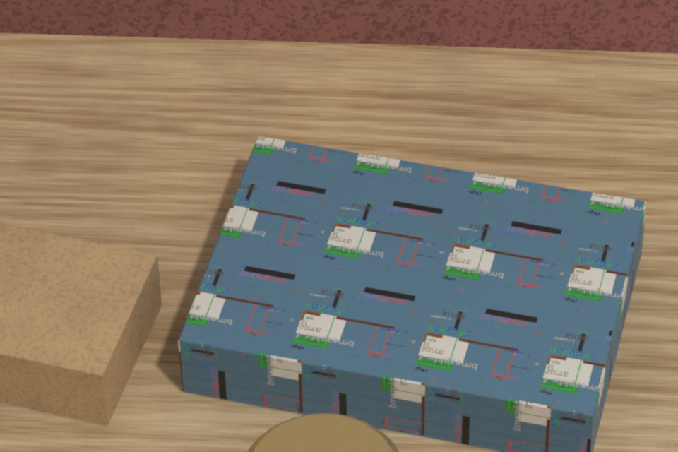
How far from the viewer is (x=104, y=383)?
139.4 centimetres

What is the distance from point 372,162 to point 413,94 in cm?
10.5

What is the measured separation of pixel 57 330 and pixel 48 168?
0.159 metres

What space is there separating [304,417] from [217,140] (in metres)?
0.318

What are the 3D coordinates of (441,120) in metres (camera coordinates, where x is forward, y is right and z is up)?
(1.565, 0.056, 0.058)

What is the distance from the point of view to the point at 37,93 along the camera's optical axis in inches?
62.36

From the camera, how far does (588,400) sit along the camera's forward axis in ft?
4.497

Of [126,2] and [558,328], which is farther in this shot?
[126,2]

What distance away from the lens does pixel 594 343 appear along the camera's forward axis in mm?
1396

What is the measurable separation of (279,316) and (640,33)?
42.7 cm

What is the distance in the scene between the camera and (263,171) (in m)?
1.481

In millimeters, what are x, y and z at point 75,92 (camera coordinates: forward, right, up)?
(1584, -147, 74)

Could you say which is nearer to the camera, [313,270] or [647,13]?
[313,270]

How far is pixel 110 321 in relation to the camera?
4.631 feet

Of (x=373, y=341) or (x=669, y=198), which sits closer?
(x=373, y=341)

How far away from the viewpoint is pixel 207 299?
4.658 ft

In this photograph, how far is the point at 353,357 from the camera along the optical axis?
4.565 feet
